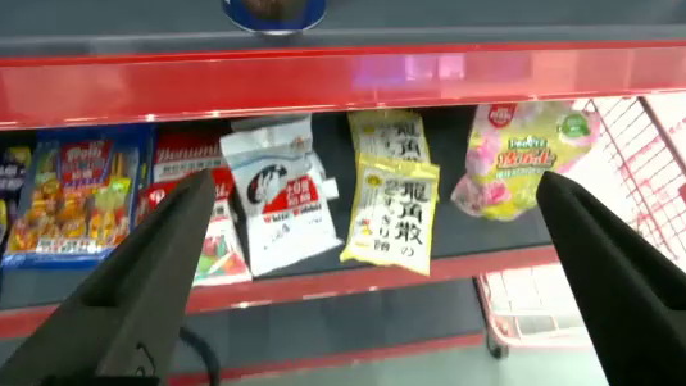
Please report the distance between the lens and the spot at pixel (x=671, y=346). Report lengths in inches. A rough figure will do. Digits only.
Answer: 3
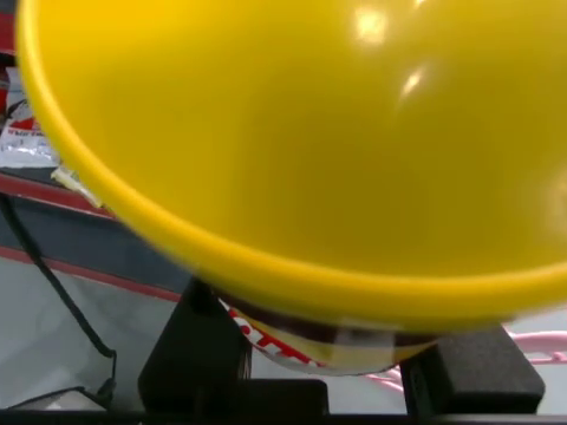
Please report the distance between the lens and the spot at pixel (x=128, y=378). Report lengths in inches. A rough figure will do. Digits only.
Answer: 42
